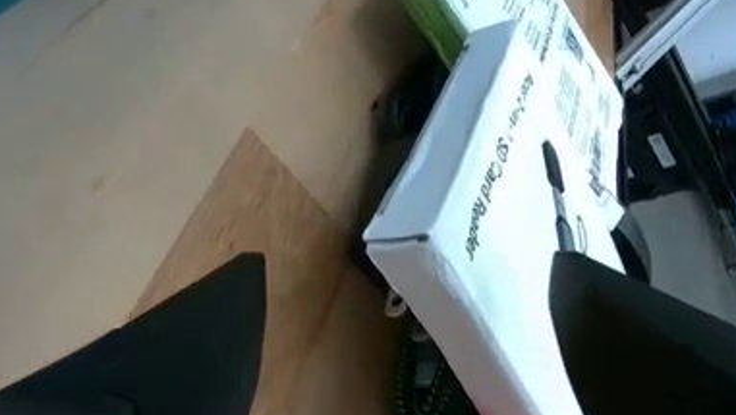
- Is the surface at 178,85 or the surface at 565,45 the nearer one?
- The surface at 178,85
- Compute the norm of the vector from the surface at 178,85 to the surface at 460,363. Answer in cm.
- 8.9 centimeters
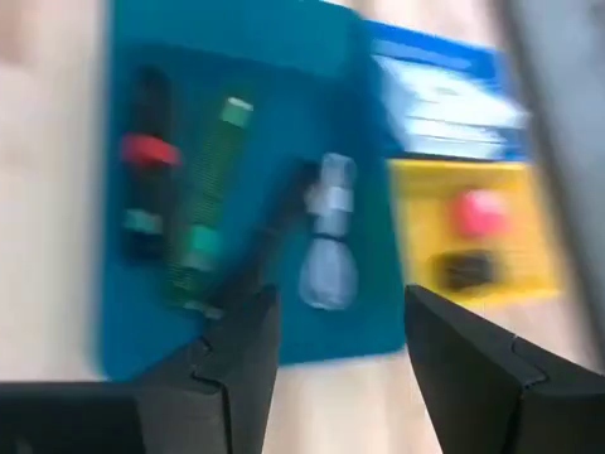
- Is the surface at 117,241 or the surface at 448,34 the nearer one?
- The surface at 117,241
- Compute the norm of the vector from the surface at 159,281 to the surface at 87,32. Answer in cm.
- 19.2 centimeters
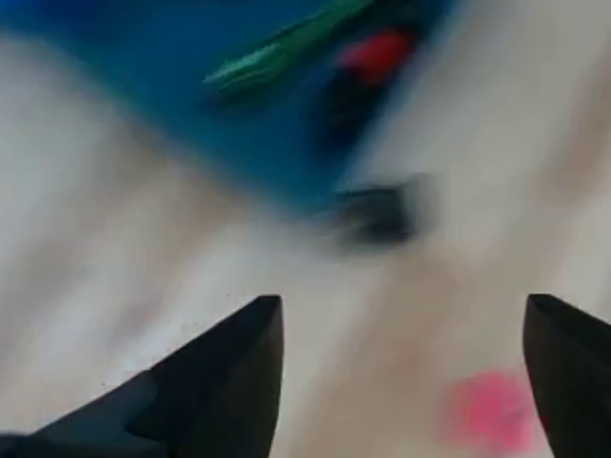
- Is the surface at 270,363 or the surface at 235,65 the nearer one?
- The surface at 270,363
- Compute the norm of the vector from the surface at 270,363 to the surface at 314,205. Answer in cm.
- 25.5 centimeters
